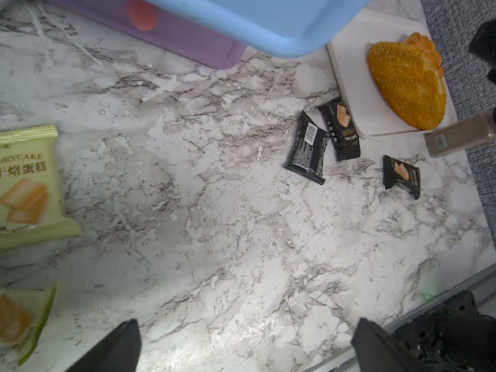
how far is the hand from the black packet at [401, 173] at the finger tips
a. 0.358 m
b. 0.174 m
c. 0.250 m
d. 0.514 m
a. 0.358 m
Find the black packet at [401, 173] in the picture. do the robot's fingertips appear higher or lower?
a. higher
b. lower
b. lower
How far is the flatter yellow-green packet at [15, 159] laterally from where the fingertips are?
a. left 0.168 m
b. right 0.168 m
a. left 0.168 m
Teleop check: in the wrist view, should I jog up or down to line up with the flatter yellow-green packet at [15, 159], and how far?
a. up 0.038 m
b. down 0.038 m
a. up 0.038 m
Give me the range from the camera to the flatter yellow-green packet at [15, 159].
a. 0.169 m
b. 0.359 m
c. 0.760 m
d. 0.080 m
a. 0.169 m
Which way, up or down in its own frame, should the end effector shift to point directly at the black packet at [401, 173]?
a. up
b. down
b. down
